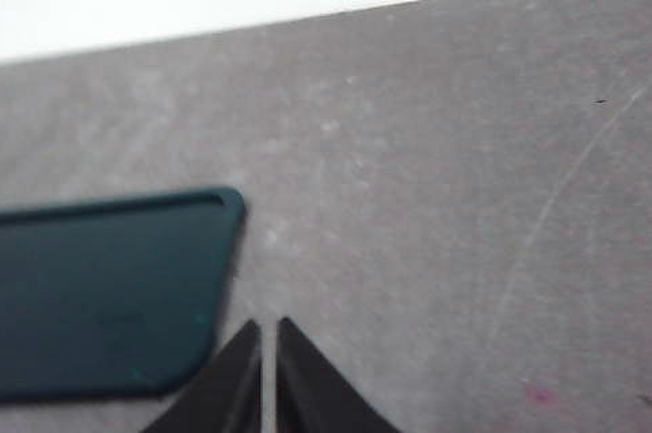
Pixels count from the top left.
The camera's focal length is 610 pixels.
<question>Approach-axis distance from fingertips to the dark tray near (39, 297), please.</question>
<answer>~7.8 inches</answer>
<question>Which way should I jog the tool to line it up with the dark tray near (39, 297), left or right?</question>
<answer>left</answer>
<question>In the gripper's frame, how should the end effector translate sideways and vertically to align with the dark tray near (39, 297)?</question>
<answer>left 5.1 inches, then down 4.3 inches</answer>
